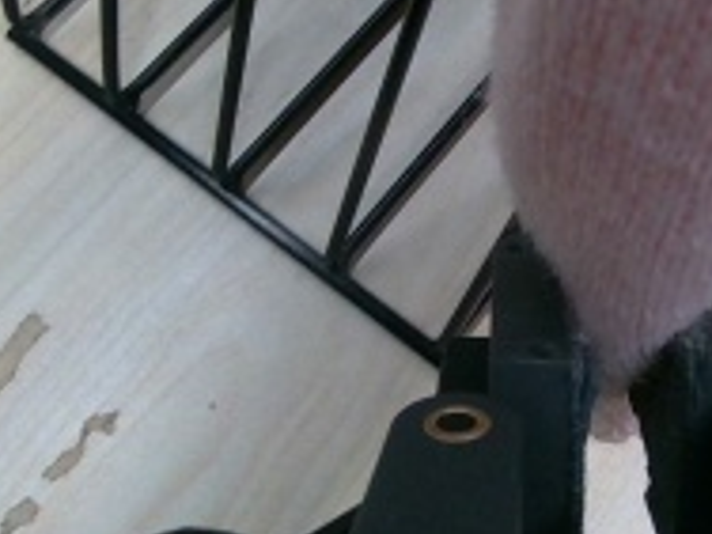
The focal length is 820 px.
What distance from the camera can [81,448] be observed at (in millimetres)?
191

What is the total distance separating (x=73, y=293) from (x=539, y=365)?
144 millimetres

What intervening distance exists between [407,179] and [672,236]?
0.123 m

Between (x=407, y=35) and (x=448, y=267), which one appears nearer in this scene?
(x=407, y=35)

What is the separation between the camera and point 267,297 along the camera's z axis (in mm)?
194

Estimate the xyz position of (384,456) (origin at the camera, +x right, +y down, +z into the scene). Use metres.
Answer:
(0.003, 0.016, 0.071)

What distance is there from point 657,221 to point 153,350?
0.142m

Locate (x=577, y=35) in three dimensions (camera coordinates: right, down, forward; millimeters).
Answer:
(19, -20, 68)

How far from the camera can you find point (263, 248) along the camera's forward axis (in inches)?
7.73

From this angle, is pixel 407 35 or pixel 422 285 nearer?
pixel 407 35

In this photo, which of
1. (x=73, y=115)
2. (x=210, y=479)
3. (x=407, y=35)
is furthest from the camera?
(x=73, y=115)

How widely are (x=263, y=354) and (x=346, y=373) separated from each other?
0.062 feet

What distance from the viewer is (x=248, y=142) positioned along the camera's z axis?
20.2 cm

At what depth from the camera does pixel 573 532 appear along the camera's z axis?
3.13 inches

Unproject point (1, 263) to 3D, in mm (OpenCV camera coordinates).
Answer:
(-77, -1, 202)

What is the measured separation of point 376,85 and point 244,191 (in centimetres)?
4.1

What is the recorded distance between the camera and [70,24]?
0.705ft

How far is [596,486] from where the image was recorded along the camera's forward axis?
6.99 inches

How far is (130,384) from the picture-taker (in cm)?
19.3

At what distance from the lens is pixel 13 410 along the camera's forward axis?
194mm

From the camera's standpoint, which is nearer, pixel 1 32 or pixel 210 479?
pixel 210 479

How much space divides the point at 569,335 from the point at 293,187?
0.406 feet

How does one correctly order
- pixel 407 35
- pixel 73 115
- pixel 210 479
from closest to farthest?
pixel 407 35
pixel 210 479
pixel 73 115
